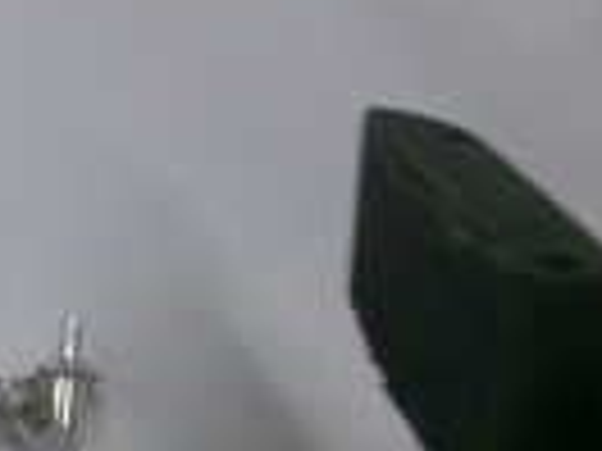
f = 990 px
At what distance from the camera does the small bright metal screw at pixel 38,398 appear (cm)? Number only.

13.5

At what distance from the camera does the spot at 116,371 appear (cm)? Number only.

14.2

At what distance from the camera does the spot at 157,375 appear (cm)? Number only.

14.2

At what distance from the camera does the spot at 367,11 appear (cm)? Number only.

18.4

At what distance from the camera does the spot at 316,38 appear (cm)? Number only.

17.9

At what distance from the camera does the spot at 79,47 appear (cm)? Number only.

17.5

